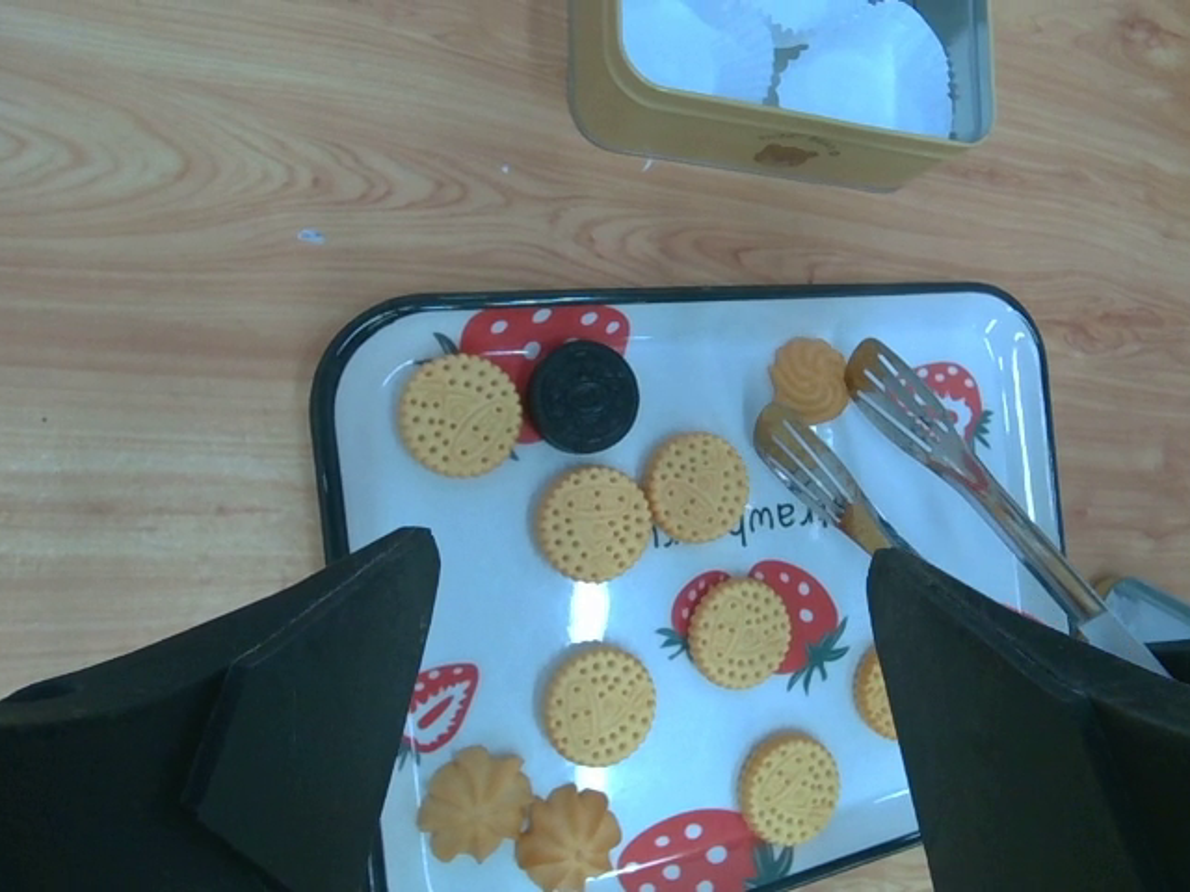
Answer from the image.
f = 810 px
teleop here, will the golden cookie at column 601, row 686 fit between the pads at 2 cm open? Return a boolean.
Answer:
false
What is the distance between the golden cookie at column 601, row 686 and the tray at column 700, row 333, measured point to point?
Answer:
15.7 cm
